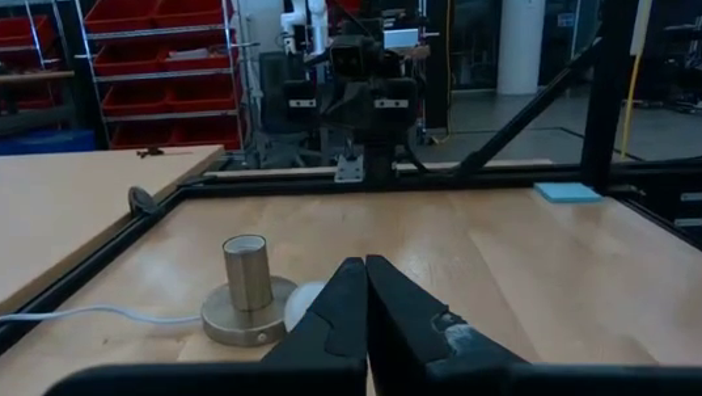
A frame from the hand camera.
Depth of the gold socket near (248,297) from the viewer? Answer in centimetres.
38.7 centimetres
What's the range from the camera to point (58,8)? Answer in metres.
3.828 metres
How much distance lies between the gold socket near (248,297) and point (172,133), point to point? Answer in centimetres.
368.5 centimetres
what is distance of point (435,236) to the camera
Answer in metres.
0.582 metres
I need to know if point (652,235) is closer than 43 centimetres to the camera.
no
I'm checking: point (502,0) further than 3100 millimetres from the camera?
yes
